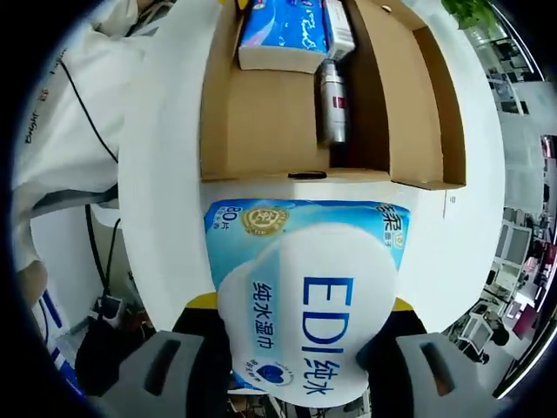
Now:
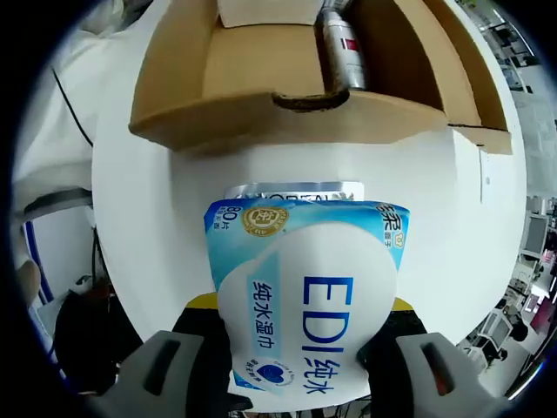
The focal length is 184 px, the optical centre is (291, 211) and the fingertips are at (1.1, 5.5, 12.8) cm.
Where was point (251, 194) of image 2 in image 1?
[253, 195]
